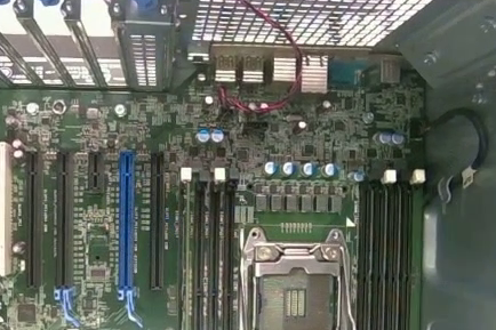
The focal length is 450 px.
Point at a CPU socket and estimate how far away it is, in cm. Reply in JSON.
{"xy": [295, 314], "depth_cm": 31.2}
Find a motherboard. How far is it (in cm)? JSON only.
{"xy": [176, 236], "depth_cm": 30.9}
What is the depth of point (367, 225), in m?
0.313
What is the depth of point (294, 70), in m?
0.282
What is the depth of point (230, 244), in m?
0.310
